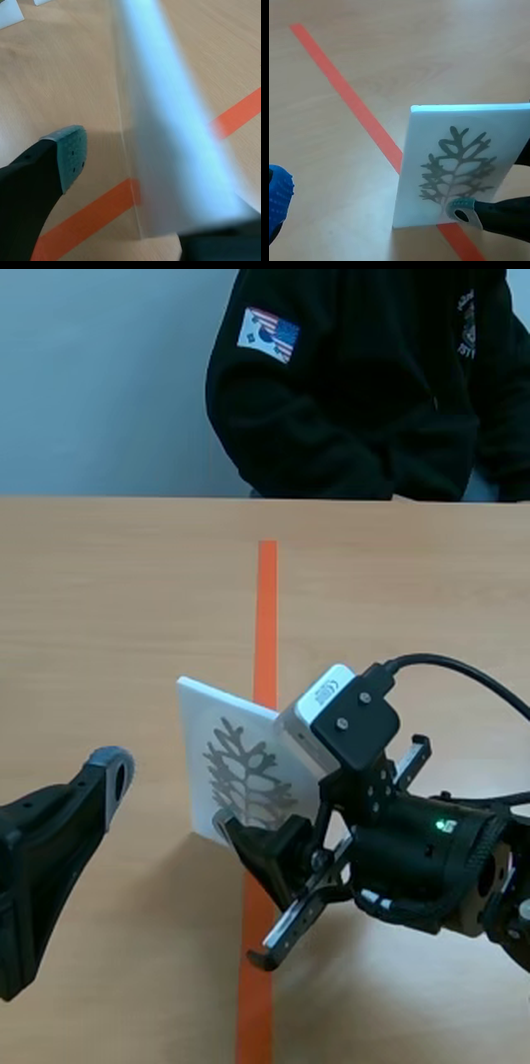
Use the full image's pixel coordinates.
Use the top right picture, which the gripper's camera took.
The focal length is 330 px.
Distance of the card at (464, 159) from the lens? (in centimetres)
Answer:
Looks like 23.4 centimeters.
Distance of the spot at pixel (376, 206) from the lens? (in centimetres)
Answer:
Looks like 31.4 centimeters.
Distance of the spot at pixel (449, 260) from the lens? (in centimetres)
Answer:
Looks like 28.4 centimeters.
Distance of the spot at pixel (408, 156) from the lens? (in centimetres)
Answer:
Looks like 22.6 centimeters.
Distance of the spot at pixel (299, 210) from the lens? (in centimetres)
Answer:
Looks like 30.5 centimeters.
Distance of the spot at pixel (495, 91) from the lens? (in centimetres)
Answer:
Looks like 43.2 centimeters.
